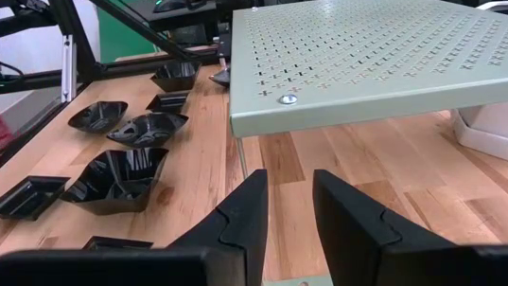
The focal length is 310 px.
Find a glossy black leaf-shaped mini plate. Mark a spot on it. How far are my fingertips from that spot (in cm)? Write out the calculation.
Where the fingertips would meet: at (294, 180), depth: about 10.9 cm
Glossy black leaf-shaped mini plate: at (96, 119), depth: about 49.3 cm
Forward = object depth - fingertip depth = 49.3 - 10.9 = 38.4 cm
Right of the fingertips: about -28.4 cm
Down from the fingertips: about -3.2 cm
Straight-line distance = sqrt(forward^2 + right^2 + down^2) = sqrt(38.4^2 + (-28.4)^2 + (-3.2)^2) = 47.9 cm
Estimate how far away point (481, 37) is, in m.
0.210
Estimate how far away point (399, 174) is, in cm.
32.2
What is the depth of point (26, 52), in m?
2.872
